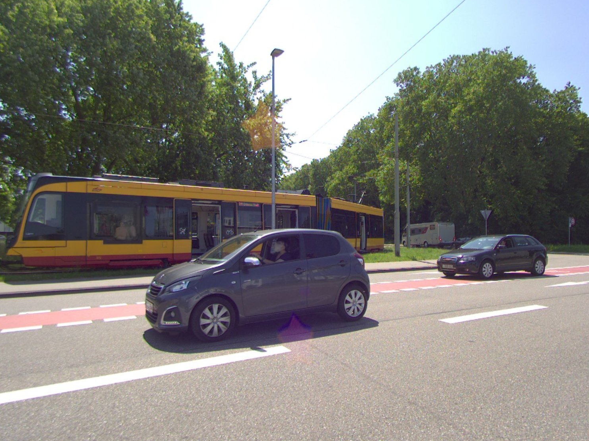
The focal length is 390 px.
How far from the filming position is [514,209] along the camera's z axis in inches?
1664

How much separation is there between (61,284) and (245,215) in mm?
10282

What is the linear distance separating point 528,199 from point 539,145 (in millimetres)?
5860

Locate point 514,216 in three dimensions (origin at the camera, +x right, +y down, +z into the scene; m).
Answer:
(23.86, -0.41, 42.39)

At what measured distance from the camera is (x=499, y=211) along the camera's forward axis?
4231cm

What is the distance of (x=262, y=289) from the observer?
540 centimetres

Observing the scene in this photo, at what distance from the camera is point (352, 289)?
6383mm

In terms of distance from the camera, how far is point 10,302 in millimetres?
8501

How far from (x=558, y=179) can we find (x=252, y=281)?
161ft

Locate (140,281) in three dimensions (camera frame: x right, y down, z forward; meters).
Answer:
(-4.53, 1.74, 11.53)

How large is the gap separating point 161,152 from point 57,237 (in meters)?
19.5

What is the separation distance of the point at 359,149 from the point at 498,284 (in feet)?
207

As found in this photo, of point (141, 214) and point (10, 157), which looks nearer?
point (141, 214)

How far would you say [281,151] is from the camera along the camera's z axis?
145 ft

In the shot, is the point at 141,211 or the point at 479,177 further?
the point at 479,177

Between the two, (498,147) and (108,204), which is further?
(498,147)

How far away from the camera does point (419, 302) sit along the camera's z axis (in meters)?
7.67

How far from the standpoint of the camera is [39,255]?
509 inches

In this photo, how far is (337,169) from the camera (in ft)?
245

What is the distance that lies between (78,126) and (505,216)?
42187 mm

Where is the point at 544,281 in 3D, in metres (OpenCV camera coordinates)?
(6.95, 1.64, 10.85)

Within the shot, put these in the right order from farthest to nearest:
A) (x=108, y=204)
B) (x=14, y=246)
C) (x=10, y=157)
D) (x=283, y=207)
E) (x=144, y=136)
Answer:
(x=10, y=157) > (x=144, y=136) > (x=283, y=207) > (x=108, y=204) > (x=14, y=246)

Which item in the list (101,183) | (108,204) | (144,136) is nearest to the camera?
(101,183)
